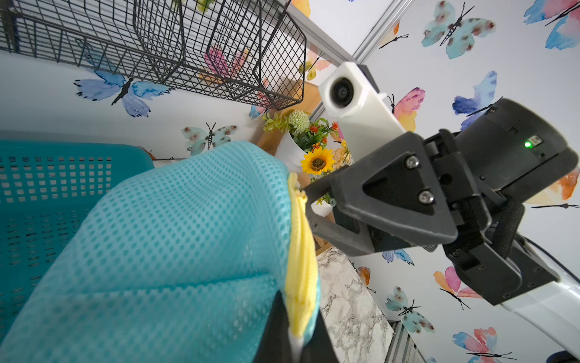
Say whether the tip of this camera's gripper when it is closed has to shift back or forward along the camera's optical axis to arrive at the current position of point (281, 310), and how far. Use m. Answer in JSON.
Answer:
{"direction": "back", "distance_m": 0.020}

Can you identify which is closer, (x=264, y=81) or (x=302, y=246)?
(x=302, y=246)

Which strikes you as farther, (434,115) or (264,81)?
(434,115)

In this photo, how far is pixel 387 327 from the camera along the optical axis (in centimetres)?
64.6

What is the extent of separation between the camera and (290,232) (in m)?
0.086

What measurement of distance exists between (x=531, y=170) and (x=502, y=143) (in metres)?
0.025

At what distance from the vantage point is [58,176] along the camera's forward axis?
1.015ft

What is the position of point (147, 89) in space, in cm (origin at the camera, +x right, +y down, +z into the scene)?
(-27.3, -16.8, 38.2)

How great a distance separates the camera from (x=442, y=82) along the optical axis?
1.783 feet

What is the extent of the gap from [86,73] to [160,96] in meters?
0.107

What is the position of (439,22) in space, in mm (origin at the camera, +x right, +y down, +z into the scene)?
(384, -398, 530)

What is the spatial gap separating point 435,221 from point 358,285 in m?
0.665

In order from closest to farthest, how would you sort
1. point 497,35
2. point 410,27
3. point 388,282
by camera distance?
1. point 497,35
2. point 410,27
3. point 388,282

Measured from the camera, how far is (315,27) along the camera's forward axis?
470 millimetres

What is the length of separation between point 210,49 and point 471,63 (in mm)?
614

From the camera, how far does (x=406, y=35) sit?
1.894 feet

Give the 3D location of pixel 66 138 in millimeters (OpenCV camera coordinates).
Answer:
(-403, -79, 362)

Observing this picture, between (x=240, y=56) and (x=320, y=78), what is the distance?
11.82 inches

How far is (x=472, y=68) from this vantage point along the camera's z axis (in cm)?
50.5

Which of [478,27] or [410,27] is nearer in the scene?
[478,27]

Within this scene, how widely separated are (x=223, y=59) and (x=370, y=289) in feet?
2.646

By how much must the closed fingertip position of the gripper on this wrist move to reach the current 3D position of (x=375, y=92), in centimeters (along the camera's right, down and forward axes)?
(5.7, -11.1, 4.5)

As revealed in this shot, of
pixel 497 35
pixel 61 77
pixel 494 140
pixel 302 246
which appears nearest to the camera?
pixel 302 246

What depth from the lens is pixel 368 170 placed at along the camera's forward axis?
0.090 metres

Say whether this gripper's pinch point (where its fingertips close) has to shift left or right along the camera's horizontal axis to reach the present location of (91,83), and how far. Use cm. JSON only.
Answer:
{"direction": "left", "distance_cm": 32.5}

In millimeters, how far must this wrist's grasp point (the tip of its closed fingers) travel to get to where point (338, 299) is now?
569

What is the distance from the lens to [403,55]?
1.928ft
